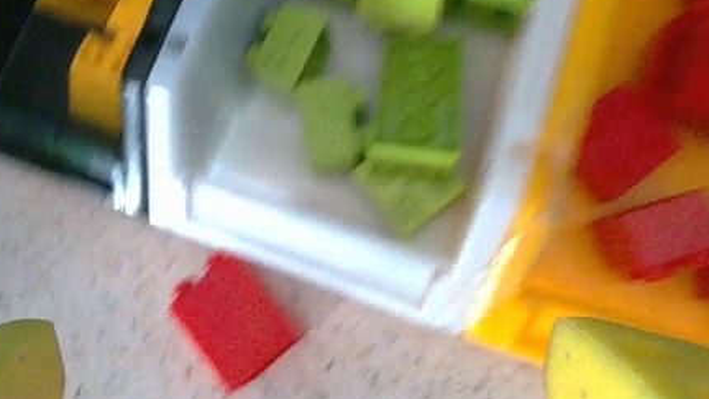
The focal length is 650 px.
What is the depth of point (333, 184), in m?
0.267
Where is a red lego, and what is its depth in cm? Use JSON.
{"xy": [237, 319], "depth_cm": 23.0}
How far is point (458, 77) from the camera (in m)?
0.251
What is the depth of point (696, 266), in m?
0.219
